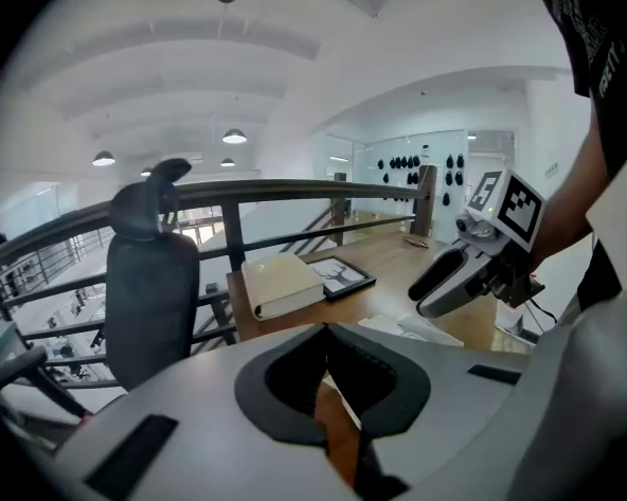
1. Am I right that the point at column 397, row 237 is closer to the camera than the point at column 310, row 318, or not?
no
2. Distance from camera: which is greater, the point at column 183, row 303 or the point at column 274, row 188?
the point at column 274, row 188
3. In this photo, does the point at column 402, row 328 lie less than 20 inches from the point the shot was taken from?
yes
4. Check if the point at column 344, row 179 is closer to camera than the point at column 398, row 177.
yes
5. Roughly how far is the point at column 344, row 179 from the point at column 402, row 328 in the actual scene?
96.6 inches
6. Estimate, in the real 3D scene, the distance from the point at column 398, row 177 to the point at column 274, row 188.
142.5 inches
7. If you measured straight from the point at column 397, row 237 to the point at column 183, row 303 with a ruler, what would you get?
35.3 inches
